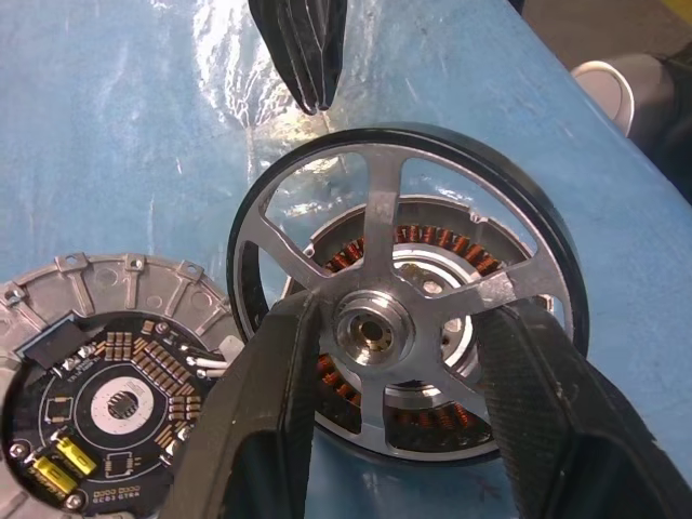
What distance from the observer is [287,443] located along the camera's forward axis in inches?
2.51

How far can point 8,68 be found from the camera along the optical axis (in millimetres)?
304

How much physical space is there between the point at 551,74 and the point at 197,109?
19.3cm

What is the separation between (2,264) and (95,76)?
13.9cm

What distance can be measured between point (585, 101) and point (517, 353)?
17.2 cm

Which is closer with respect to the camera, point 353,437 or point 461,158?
point 461,158

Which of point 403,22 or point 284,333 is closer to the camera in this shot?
point 284,333

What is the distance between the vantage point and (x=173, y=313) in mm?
135

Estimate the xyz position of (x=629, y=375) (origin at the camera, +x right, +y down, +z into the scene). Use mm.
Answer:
(99, 40, 146)

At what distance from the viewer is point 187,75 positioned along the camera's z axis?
0.862ft

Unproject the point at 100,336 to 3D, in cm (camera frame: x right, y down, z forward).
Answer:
(-7.3, 2.2, 12.5)

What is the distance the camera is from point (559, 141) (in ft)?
0.618

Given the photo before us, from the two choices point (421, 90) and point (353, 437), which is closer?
point (353, 437)

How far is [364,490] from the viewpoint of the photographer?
0.484 feet

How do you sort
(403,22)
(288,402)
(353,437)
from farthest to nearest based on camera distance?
(403,22)
(353,437)
(288,402)

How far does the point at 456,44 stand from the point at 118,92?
0.209 meters

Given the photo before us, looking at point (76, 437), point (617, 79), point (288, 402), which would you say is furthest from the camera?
point (617, 79)

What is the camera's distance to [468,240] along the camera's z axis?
0.498 feet

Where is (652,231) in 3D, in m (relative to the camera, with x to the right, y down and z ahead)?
(0.121, -0.012, 0.165)

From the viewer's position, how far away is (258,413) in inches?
2.51

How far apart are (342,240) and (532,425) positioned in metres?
0.100

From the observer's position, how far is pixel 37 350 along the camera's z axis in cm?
11.5

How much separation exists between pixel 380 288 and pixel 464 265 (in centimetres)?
6.4
